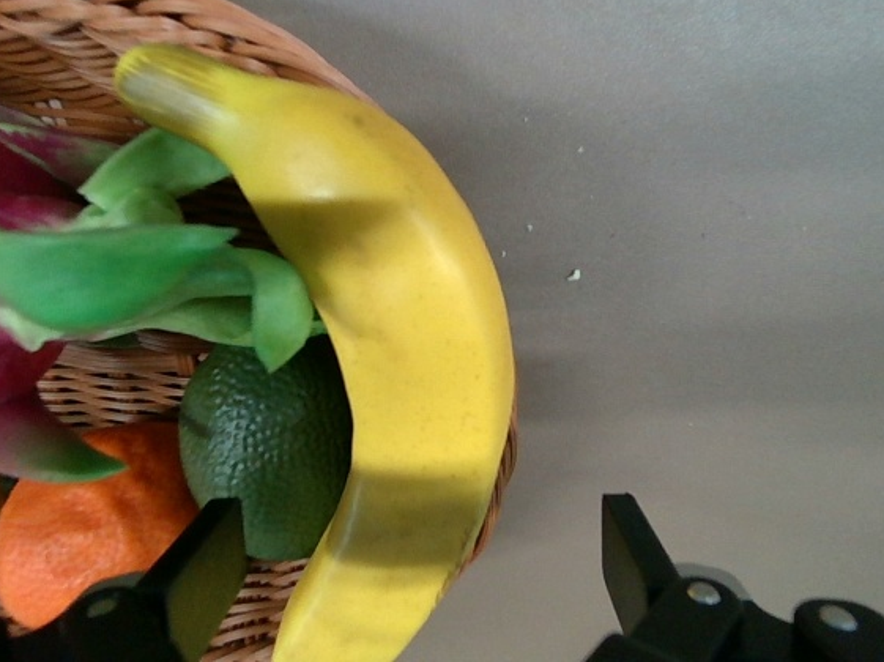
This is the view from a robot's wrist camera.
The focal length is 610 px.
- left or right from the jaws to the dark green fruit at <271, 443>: Left.
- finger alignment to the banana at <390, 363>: Left: 0.2 in; up: 1.9 in.
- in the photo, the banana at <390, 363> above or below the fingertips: Above.
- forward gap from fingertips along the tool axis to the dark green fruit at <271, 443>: 0.5 in.
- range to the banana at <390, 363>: 4.9 in.
